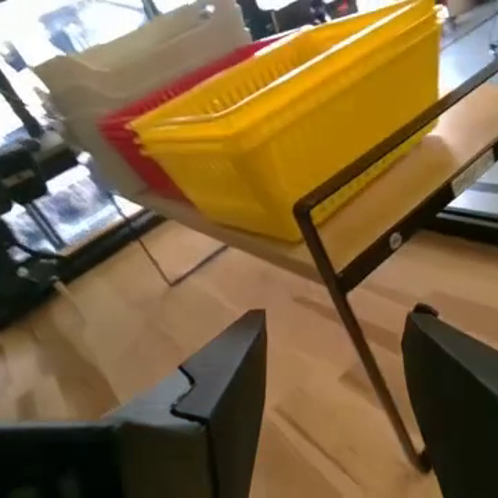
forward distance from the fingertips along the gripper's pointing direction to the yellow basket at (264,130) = 3.9 in
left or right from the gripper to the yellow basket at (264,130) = left
